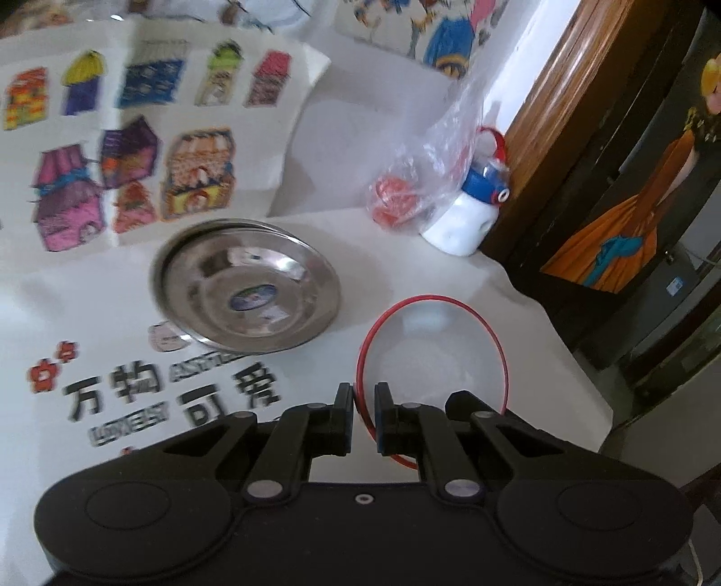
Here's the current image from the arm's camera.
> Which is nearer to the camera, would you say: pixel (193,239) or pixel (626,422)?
pixel (193,239)
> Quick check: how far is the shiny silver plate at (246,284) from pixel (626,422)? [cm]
approximately 187.4 cm
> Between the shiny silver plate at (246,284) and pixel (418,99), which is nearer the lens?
the shiny silver plate at (246,284)
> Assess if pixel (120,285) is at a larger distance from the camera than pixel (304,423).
yep
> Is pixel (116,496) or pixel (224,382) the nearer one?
pixel (116,496)
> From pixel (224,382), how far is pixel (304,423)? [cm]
approximately 18.6 cm
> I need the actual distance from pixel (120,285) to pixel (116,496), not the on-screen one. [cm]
approximately 28.7 cm
